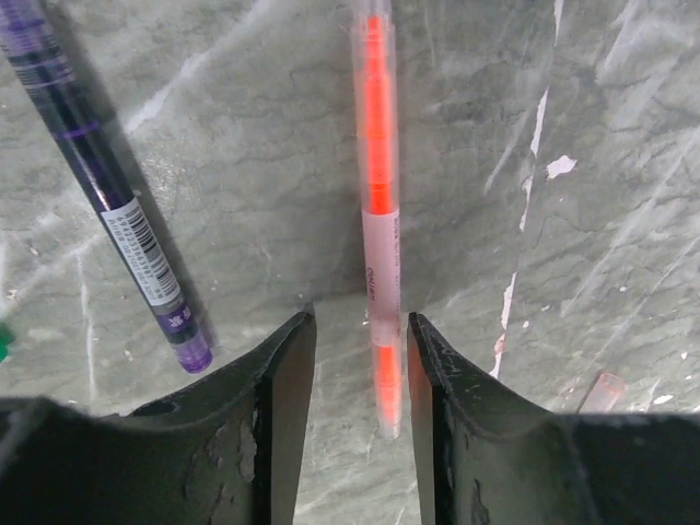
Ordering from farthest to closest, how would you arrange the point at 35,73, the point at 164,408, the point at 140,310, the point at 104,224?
the point at 140,310 > the point at 104,224 > the point at 35,73 > the point at 164,408

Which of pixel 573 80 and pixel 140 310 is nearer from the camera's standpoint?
pixel 573 80

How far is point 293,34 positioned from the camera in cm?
10.4

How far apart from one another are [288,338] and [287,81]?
6.0cm

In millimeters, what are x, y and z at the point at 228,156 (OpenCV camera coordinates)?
(-30, -26, 119)

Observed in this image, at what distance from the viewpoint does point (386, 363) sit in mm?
160

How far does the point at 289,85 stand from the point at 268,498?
0.089 metres

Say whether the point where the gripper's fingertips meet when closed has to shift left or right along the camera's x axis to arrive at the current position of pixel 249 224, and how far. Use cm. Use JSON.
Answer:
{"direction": "left", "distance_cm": 3.0}

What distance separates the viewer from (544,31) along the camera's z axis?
109 millimetres

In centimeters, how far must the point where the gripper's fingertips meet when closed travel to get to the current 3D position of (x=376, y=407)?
4.9

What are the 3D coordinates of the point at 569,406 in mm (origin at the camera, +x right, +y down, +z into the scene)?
(95, 62, 198)

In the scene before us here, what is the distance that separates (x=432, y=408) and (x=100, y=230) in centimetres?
9.7

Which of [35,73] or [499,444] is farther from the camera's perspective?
[35,73]

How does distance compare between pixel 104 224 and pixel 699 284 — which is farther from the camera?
pixel 699 284

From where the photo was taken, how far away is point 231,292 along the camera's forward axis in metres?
0.143

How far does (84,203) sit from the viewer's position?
0.122m

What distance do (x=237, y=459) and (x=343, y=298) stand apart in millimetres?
79

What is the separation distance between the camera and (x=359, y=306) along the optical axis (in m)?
0.151

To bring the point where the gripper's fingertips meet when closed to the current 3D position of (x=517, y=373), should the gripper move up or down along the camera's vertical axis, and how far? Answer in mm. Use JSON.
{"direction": "down", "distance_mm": 25}

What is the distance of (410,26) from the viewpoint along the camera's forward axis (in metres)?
0.106

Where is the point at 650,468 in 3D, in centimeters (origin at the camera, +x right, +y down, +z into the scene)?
(2.0, 1.4, 3.0)

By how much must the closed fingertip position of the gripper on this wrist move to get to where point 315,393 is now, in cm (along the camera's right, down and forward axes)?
(-1.6, 2.9, 2.4)

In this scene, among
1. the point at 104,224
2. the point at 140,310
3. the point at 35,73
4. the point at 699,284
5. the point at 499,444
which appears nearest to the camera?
the point at 499,444

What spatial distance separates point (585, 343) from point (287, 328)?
119 mm

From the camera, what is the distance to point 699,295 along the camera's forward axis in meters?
0.168

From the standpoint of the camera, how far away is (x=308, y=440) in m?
0.188

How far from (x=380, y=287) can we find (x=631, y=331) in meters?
0.108
